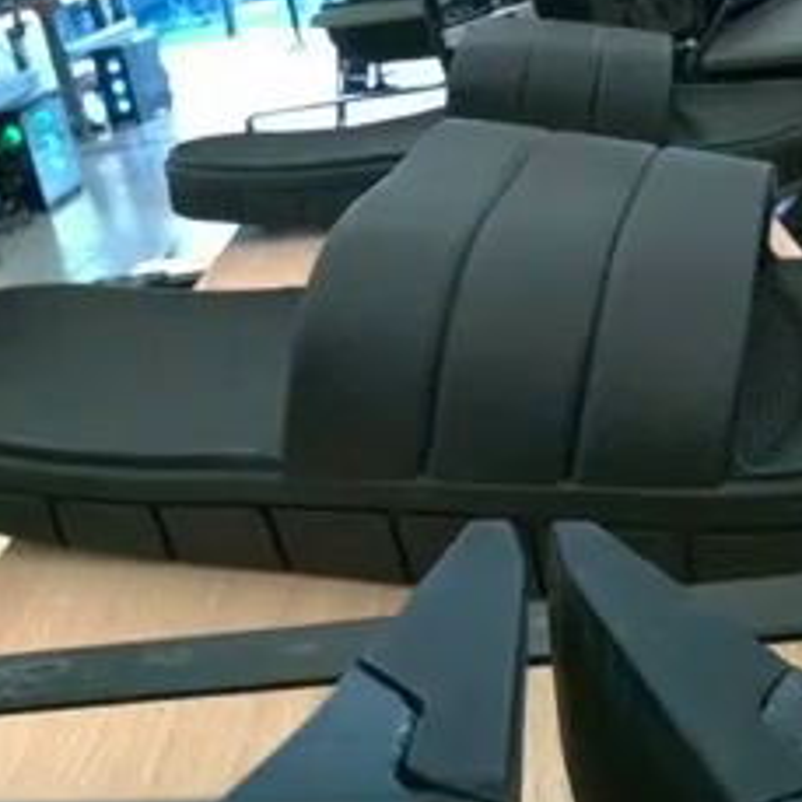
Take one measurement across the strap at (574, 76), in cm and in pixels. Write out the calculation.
Real size ~ 7.2 cm
Opposite edges: (454, 61), (669, 89)
Size in pixels = sqrt((669 - 454)**2 + (89 - 61)**2) = 217 px
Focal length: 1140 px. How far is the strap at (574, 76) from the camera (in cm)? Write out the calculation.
Distance from the camera = focal length * real size / size in pixels = 1140 * 7.2 / 217 = 37.8 cm
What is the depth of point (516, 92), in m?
0.376
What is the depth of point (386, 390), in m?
0.189
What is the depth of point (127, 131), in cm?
519.5
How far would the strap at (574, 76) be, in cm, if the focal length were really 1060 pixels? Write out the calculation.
Distance from the camera = focal length * real size / size in pixels = 1060 * 7.2 / 217 = 35.2 cm
